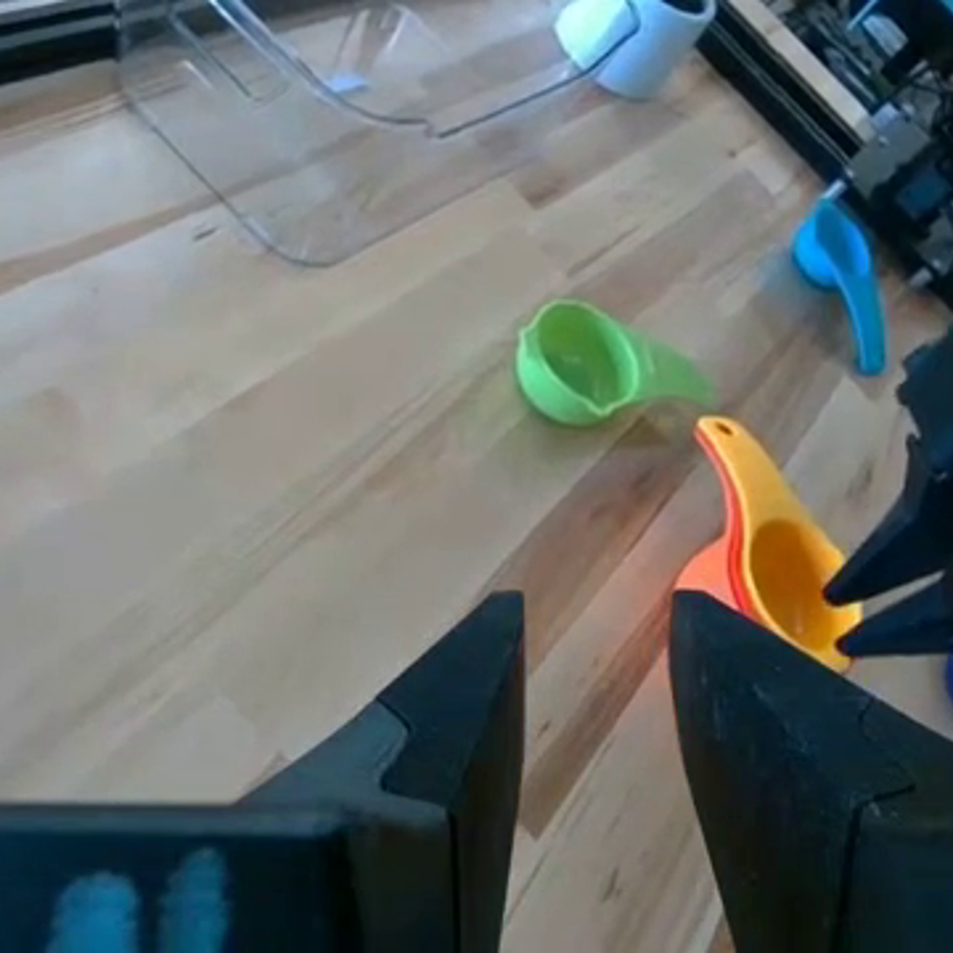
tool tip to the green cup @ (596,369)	37.3cm
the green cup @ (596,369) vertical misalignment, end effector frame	down 4.6cm
